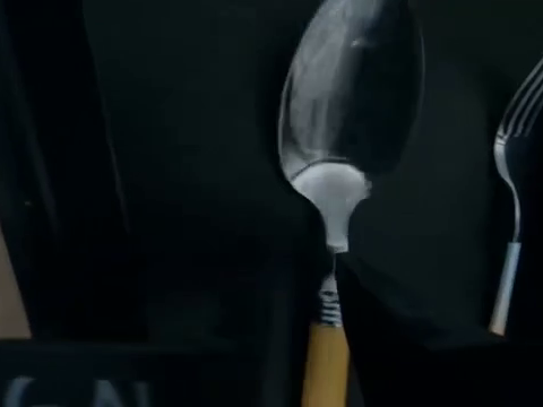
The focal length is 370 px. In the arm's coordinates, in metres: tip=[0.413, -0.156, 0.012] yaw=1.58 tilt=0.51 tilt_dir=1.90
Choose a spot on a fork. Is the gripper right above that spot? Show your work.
Fork: at (520, 129)
Going straight down, the gripper lands at: (286, 257)
Error right in the image ~ 0.094 m
Error up in the image ~ 0.042 m
Image right, in the arm's axes = (cos(yaw), sin(yaw)) = (cos(1.58), sin(1.58)) = (-0.009, 1.000)
Image up, in the arm's axes = (-sin(yaw), cos(yaw)) = (-1.000, -0.009)
Move = error right * image right + error up * image up = 0.094 * (-0.009, 1.000) + 0.042 * (-1.000, -0.009) = (-0.043, 0.094) m
Goal = tip + move = (0.413, -0.156) + (-0.043, 0.094) = (0.370, -0.062) m
Length of the move = sqrt((-0.043)**2 + 0.094**2) = 0.103 m
Lined up (within 0.02 m)? 0.103 >= 0.02, so no
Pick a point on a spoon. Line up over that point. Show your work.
Spoon: at (353, 86)
Going straight down, the gripper lands at: (286, 257)
Error right in the image ~ 0.020 m
Error up in the image ~ 0.055 m
Image right, in the arm's axes = (cos(yaw), sin(yaw)) = (cos(1.58), sin(1.58)) = (-0.009, 1.000)
Image up, in the arm's axes = (-sin(yaw), cos(yaw)) = (-1.000, -0.009)
Move = error right * image right + error up * image up = 0.020 * (-0.009, 1.000) + 0.055 * (-1.000, -0.009) = (-0.055, 0.020) m
Goal = tip + move = (0.413, -0.156) + (-0.055, 0.020) = (0.358, -0.136) m
Length of the move = sqrt((-0.055)**2 + 0.020**2) = 0.059 m
Lined up before the move (within 0.02 m)? 0.059 >= 0.02, so no
